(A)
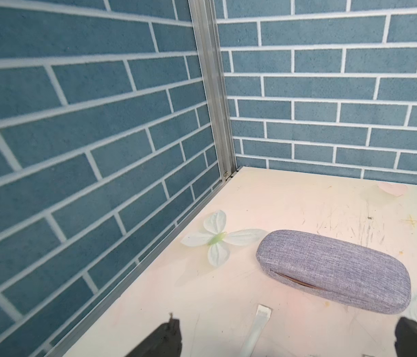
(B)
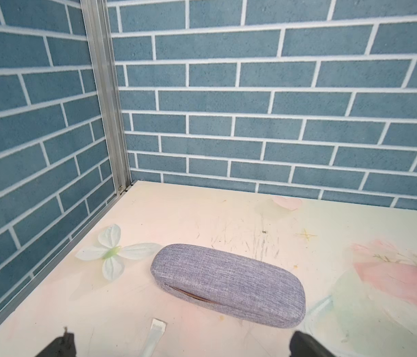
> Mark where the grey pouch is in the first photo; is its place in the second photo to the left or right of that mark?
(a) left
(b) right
a
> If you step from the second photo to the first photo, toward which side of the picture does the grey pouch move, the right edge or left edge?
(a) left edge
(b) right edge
b
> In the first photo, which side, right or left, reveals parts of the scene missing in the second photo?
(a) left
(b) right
a
